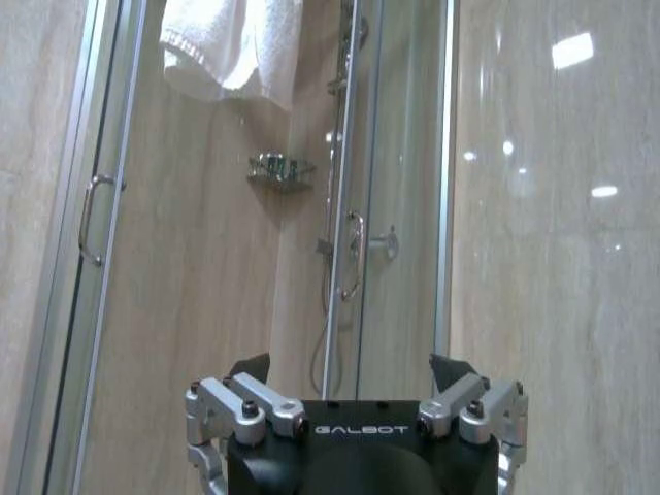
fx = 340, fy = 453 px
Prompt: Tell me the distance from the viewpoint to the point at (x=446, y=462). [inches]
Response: ~4.5in.

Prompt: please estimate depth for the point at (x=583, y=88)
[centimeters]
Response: ~83.1cm.

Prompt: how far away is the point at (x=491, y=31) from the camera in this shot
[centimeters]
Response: ~101.0cm.

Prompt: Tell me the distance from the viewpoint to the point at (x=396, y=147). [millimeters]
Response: ~1243mm.

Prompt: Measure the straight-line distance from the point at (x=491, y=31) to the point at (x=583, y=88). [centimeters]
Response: ~29.9cm.

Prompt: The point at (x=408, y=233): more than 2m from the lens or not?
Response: No.

